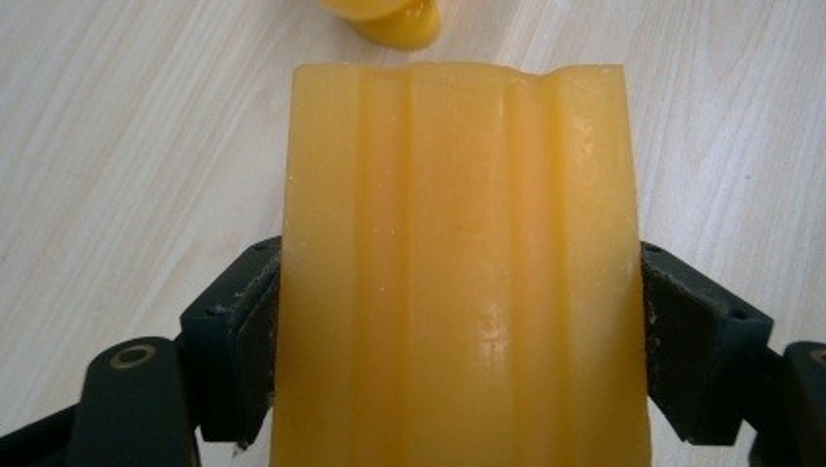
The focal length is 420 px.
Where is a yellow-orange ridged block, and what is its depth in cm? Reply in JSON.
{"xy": [462, 355], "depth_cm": 7.6}
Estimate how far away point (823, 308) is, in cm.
15.1
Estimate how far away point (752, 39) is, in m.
0.18
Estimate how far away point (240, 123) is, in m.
0.20
